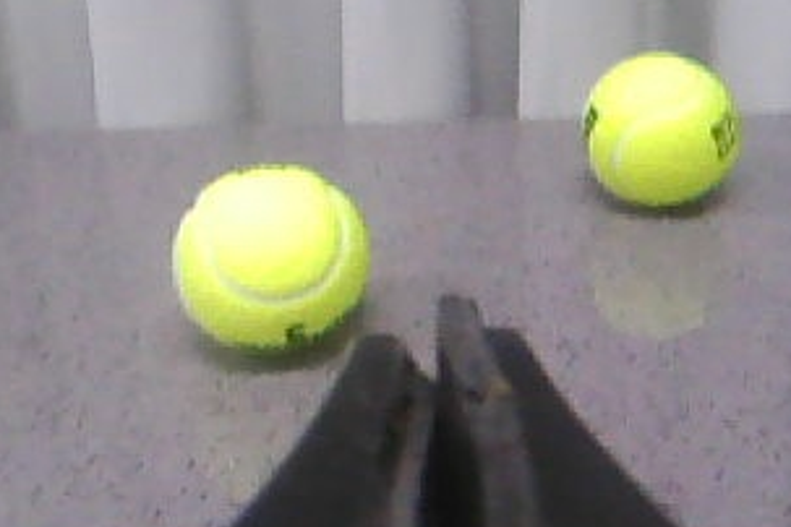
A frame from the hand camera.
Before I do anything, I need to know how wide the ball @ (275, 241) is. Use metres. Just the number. 0.07
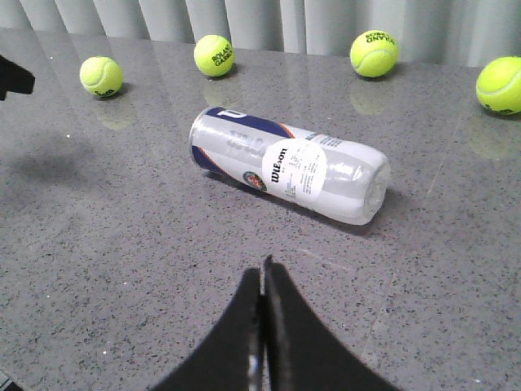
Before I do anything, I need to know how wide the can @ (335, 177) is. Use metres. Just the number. 0.07
